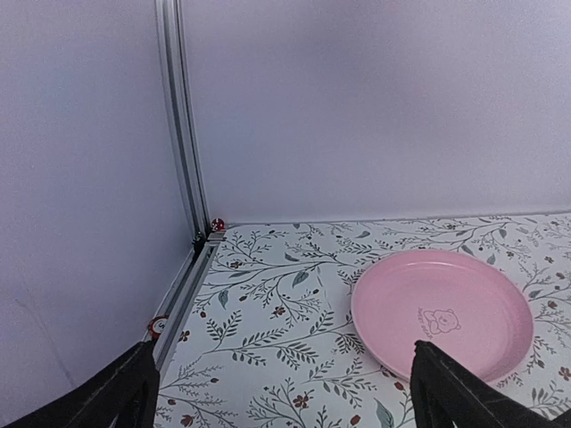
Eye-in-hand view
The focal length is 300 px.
Input: If I'm looking through this camera, how far away is the surface at (469, 319)? Answer in inches.
Output: 10.5
Input: If I'm looking through this camera, how far away is the surface at (100, 133)? Answer in inches.
Output: 10.8
Input: If I'm looking through this camera, how far away is the surface at (348, 415)? Answer in inches.
Output: 8.0
Input: If I'm looking through this camera, how far away is the surface at (338, 94)? Answer in inches.
Output: 16.8
Input: If I'm looking through this camera, how far away is the surface at (101, 288)? Answer in inches.
Output: 10.7
Input: If I'm looking through this camera, how far away is the surface at (295, 369)? Answer in inches.
Output: 9.8
Input: How far from the camera would you say the surface at (243, 197) is? Answer in inches.
Output: 20.2
